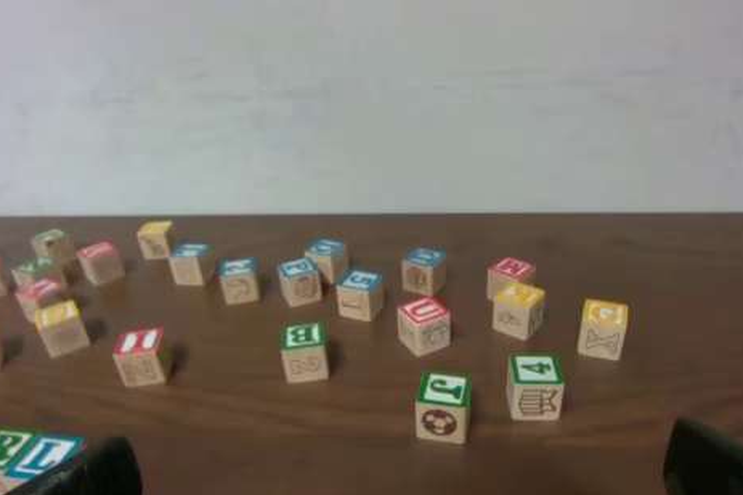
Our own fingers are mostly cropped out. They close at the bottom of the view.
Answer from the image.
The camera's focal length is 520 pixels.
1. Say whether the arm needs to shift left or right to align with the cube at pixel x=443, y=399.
Right.
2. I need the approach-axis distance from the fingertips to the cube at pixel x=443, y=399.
182mm.
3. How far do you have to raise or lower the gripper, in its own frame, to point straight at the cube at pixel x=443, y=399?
118mm down.
